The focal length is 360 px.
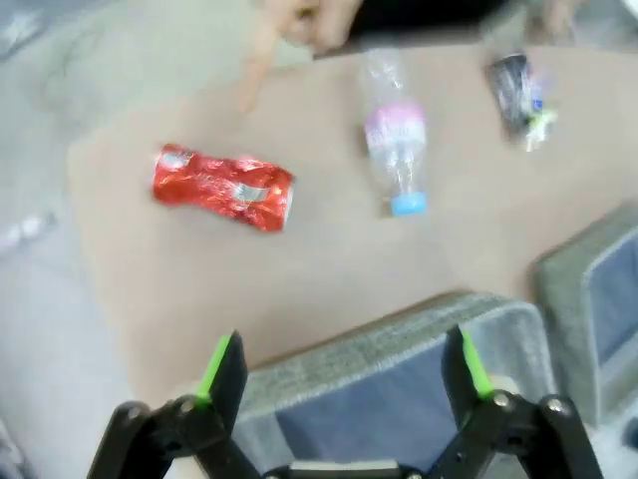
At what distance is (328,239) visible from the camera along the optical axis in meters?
0.337

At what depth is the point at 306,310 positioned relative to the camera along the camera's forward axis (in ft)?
1.088

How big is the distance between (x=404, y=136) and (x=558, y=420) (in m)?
0.265

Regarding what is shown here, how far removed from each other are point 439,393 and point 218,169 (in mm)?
303

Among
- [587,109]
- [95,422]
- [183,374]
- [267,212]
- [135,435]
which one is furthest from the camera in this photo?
[95,422]

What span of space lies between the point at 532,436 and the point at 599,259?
299 millimetres

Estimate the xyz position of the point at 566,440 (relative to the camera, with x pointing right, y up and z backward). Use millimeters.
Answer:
(63, -50, -68)

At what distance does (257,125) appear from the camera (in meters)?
0.332

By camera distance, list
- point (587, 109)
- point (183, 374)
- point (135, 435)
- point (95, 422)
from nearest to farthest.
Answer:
point (135, 435) → point (183, 374) → point (587, 109) → point (95, 422)

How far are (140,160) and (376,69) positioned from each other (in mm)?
242

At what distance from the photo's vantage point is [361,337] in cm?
32.0

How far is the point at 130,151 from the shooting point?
0.314 m

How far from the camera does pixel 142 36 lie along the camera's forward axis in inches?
45.23

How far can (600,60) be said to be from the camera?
0.413m

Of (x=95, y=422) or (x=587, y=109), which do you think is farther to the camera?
(x=95, y=422)

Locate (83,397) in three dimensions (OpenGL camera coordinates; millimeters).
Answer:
(-904, -573, -1065)

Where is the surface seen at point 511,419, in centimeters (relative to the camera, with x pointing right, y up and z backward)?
(5.3, -4.9, -8.4)

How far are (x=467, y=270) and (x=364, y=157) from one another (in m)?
0.157

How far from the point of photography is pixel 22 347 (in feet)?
3.385

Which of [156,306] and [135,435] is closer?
[135,435]

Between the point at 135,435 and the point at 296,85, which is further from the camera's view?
the point at 296,85

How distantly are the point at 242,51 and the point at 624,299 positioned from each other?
4.469ft

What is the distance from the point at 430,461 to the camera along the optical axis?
0.336 metres
